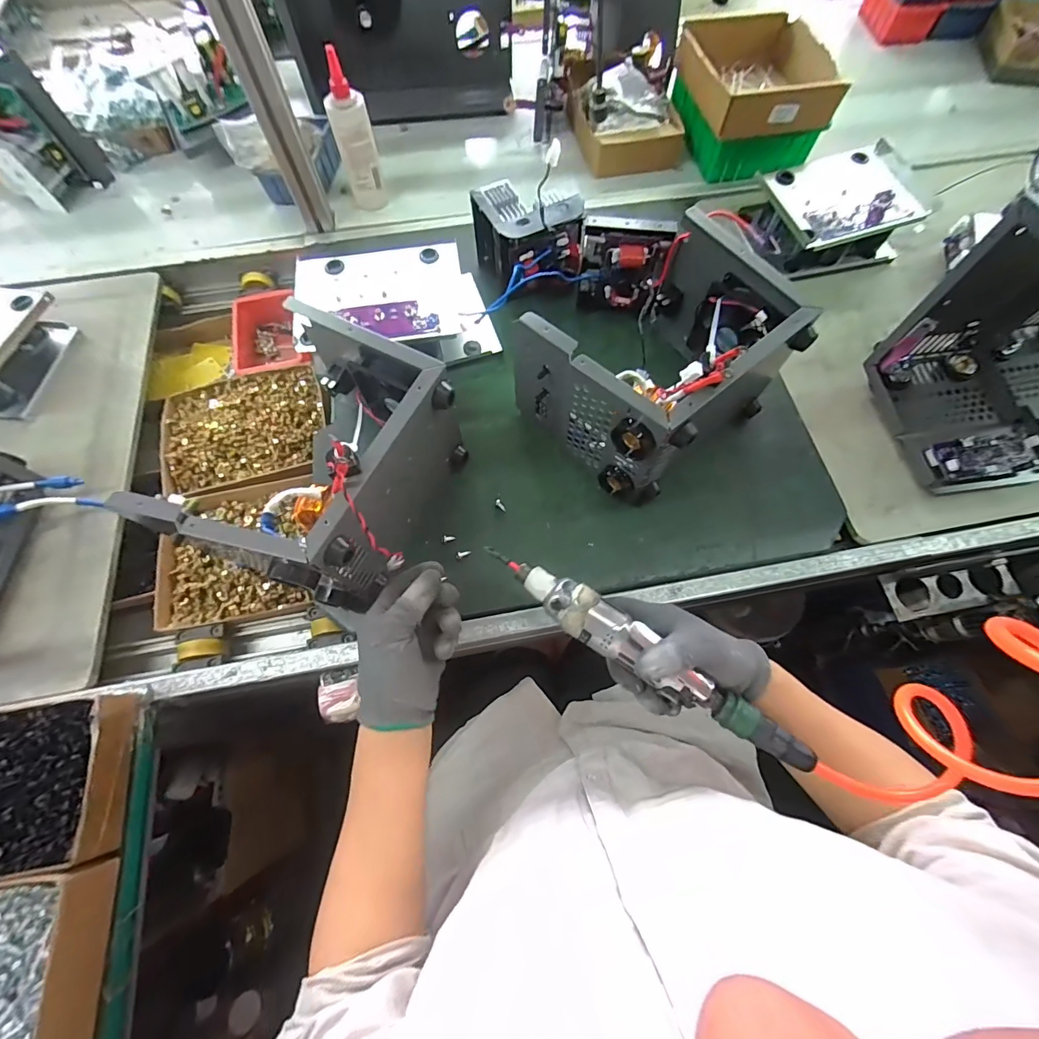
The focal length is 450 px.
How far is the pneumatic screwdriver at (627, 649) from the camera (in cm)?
36.4
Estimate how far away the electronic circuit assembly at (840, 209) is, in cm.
63.5
